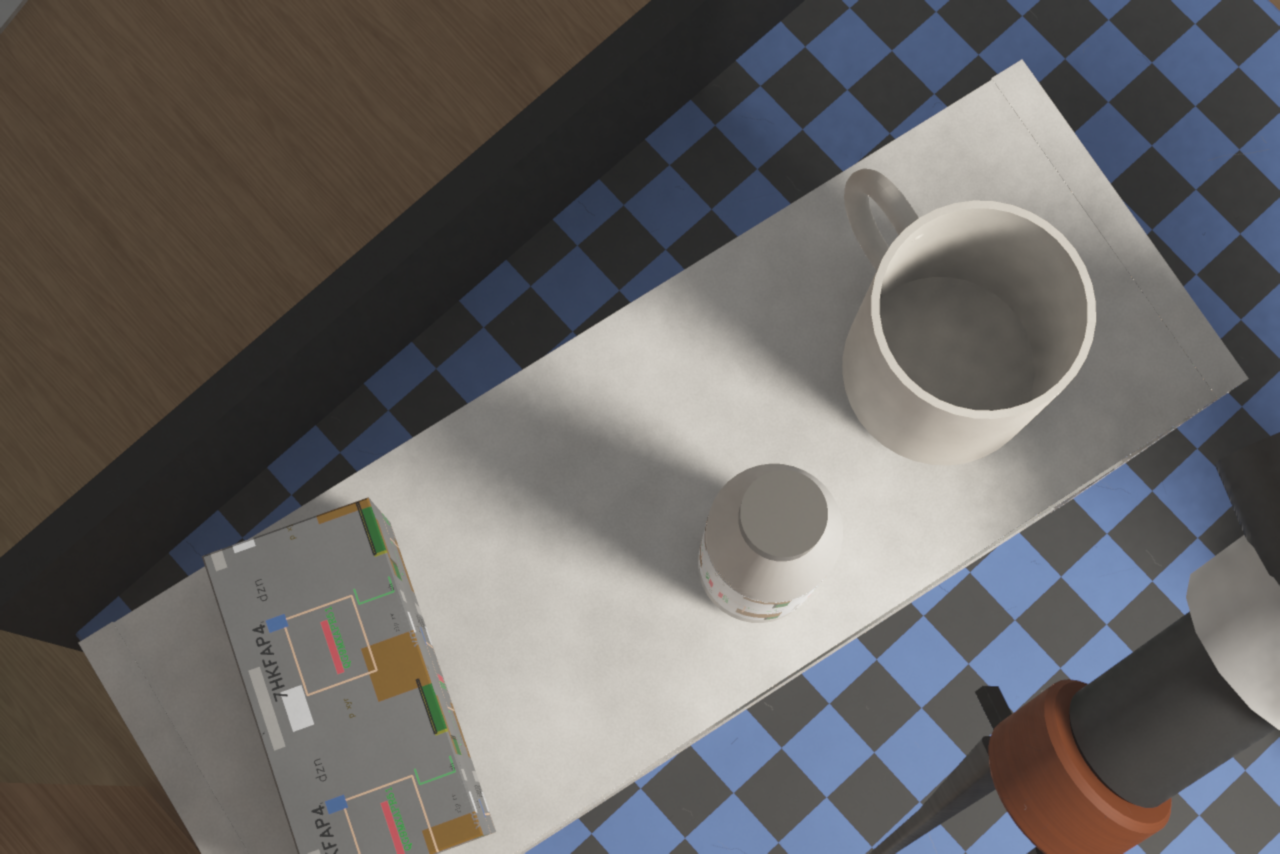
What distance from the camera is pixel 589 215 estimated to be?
119.1 centimetres

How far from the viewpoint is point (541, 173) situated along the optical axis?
1096mm

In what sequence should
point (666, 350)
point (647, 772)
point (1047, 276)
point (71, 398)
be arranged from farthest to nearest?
point (71, 398) > point (647, 772) > point (666, 350) > point (1047, 276)

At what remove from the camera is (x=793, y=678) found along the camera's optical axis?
1.124 meters

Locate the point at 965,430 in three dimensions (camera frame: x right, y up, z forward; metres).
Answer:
(0.123, -0.001, 0.744)

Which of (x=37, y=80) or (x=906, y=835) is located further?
(x=37, y=80)

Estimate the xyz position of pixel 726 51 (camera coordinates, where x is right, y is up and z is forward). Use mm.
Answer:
(52, 224, 1178)

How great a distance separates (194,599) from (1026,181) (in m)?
0.391

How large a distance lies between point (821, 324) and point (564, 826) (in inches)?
15.86

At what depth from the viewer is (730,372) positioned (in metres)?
0.828

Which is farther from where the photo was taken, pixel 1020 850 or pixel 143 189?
pixel 143 189

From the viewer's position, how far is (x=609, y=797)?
3.647 ft

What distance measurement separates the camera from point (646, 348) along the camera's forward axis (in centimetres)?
83.0

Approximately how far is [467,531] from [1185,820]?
1.724 feet

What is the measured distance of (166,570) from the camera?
1150 millimetres

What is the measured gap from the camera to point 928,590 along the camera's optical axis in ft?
3.720

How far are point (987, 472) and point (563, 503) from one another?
0.580ft
